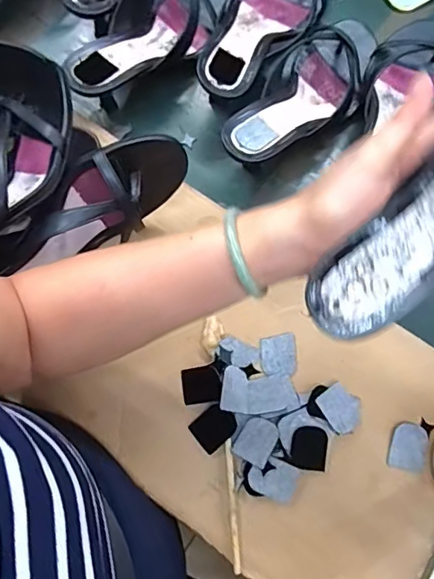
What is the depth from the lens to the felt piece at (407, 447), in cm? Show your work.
Opposite edges: (408, 422), (408, 472)
Physical size across the line of sight ≈ 4.3 cm
Apparent size = 472 − 422 = 50 px
Focal length ≈ 510 px
Depth = focal length × physical size ÷ apparent size = 510 × 4.3 ÷ 50 = 43.9 cm
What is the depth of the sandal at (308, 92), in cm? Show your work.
Opposite edges: (227, 152), (374, 38)
Physical size across the line of sight ≈ 19.0 cm
Apparent size = √((374 − 227)² + (152 − 38)²) = 186 px
Depth = focal length × physical size ÷ apparent size = 510 × 19.0 ÷ 186 = 52.1 cm
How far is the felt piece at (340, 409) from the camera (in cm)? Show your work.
Opposite edges: (323, 390), (356, 426)
Physical size across the line of sight ≈ 4.2 cm
Apparent size = √((356 − 323)² + (426 − 390)²) = 49 px
Depth = focal length × physical size ÷ apparent size = 510 × 4.2 ÷ 49 = 43.7 cm
